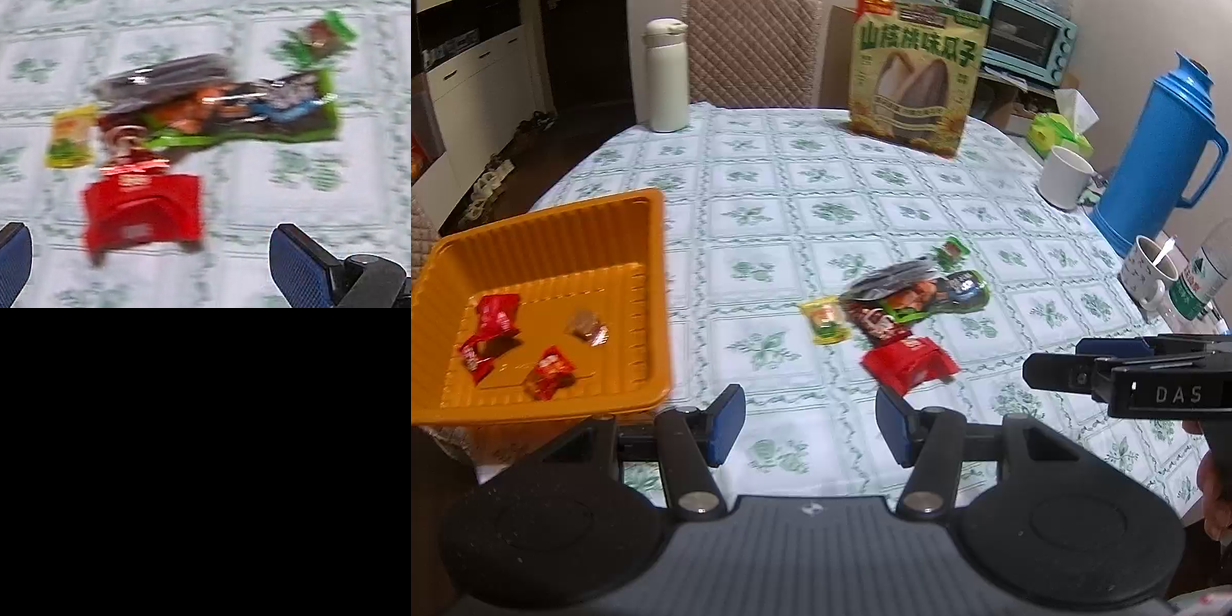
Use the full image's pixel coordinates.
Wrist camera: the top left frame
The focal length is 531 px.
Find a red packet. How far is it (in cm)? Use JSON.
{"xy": [142, 208], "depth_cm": 26.3}
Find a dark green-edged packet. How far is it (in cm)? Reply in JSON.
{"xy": [266, 106], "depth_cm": 29.0}
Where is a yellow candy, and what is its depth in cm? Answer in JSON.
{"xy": [71, 138], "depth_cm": 32.5}
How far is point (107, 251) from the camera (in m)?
0.28
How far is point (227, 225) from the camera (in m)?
0.27
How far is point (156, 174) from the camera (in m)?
0.29
